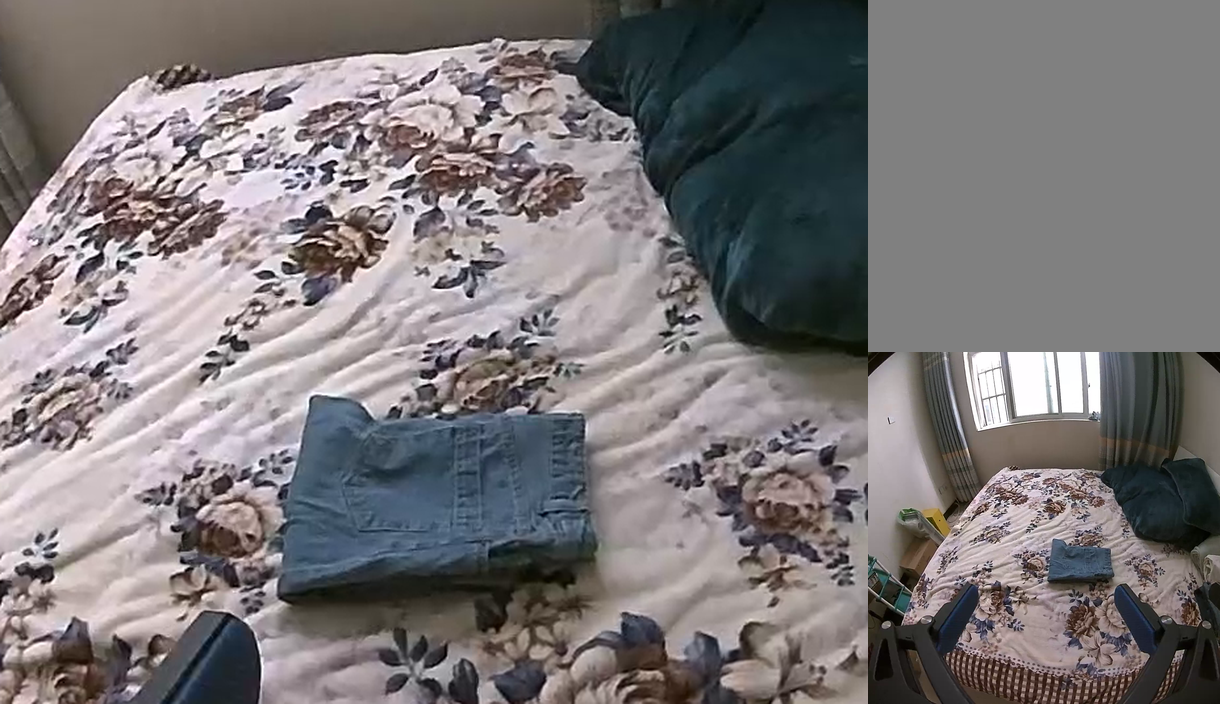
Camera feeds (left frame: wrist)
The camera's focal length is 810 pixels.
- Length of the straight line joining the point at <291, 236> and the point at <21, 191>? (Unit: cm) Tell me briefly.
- A string stretched from the point at <291, 236> to the point at <21, 191> would measure 144.8 centimetres.
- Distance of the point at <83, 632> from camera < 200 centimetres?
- Yes
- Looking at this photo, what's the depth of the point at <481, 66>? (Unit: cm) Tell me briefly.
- The estimated depth of the point at <481, 66> from the camera is 162.9 centimetres.
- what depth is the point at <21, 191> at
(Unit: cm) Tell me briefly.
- In camera coordinates, the point at <21, 191> has a depth of 223.8 centimetres.
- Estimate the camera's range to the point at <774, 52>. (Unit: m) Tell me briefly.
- Seen from the camera, the point at <774, 52> lies at a depth of 1.118 metres.
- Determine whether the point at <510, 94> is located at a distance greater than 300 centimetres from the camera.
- No
